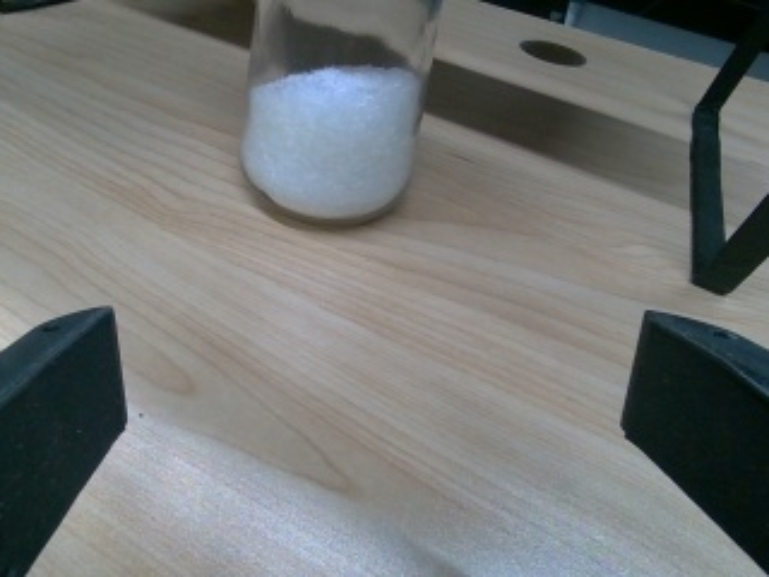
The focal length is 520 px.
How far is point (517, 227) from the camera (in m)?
0.184
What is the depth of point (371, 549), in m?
0.100
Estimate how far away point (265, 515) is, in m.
0.102
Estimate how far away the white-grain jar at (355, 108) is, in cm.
15.3
